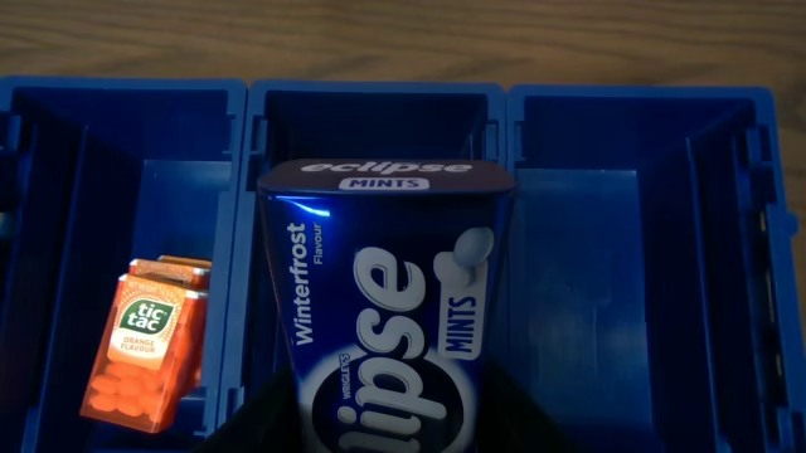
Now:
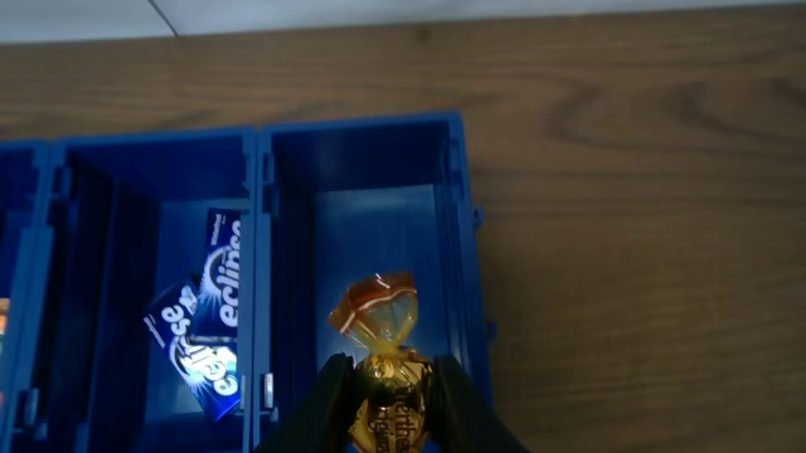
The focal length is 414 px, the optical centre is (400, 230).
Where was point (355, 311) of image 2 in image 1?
moved
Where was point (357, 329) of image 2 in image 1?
moved
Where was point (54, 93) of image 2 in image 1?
[195, 24]
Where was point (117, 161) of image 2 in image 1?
[312, 113]
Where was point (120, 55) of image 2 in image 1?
out of view
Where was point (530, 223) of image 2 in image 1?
hidden
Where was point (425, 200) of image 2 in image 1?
[627, 189]
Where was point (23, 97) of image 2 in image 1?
[161, 26]
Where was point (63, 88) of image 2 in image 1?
[205, 18]
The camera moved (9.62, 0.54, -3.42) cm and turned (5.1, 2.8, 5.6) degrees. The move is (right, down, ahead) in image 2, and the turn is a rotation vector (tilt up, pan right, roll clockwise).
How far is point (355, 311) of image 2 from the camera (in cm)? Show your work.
Match in image 1: it moved, so can't triangulate
Estimated depth: about 9.0 cm
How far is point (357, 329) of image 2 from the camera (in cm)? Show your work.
Match in image 1: it moved, so can't triangulate
Estimated depth: about 8.9 cm
